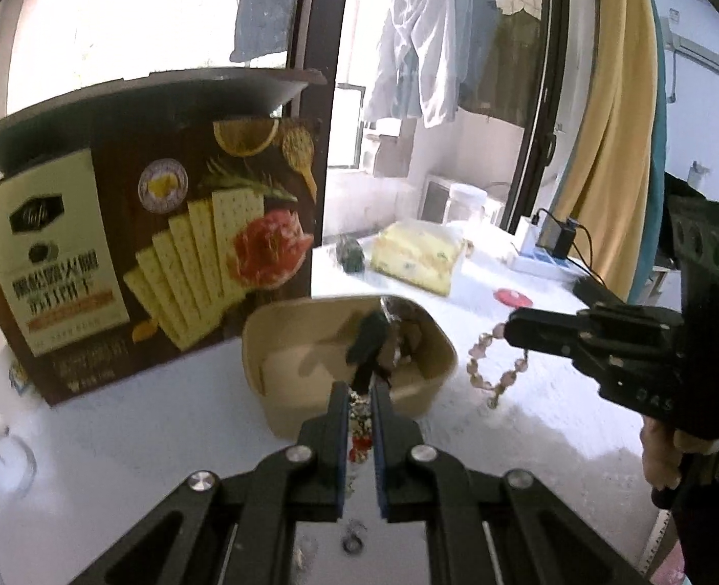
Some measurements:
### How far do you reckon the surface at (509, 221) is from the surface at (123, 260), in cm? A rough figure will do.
about 113 cm

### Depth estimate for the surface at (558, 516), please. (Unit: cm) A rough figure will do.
about 5 cm

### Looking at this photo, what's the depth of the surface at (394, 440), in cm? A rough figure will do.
about 8 cm

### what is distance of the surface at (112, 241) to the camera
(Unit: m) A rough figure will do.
about 0.18 m

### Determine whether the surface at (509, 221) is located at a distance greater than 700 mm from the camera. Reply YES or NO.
YES

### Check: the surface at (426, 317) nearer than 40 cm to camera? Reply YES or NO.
YES

